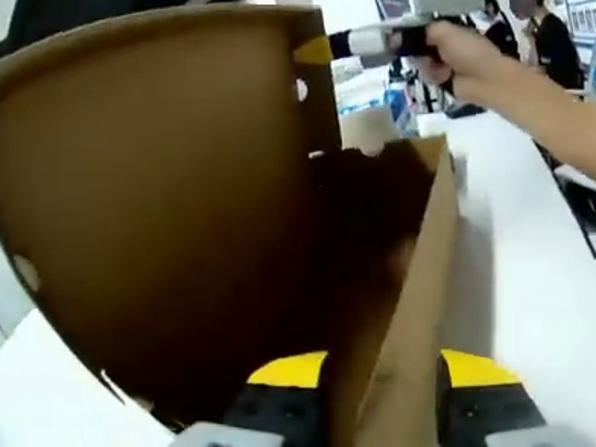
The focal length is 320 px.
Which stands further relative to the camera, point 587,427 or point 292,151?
point 292,151

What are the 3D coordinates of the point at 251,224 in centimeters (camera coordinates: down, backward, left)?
(0.1, -23.9, 3.5)

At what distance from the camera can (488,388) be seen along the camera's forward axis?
0.237 ft

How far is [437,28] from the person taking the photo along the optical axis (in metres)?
0.207

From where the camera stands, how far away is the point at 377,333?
0.723 ft

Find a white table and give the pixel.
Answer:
[50, 440]

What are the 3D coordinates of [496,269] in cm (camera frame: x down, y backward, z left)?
(3.9, -22.0, -15.8)

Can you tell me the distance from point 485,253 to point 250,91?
239 millimetres

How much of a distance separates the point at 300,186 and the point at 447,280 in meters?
0.158

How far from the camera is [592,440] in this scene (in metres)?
0.081

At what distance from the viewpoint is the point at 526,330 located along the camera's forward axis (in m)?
0.162

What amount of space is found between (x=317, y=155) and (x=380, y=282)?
142 mm

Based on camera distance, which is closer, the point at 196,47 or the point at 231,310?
the point at 196,47

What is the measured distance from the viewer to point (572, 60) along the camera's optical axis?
1.189m

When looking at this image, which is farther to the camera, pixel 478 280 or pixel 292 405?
pixel 478 280

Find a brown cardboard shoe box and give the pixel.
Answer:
[393, 303]

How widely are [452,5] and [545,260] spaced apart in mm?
226

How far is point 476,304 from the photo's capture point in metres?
0.203

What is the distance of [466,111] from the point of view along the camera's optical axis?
59.6cm
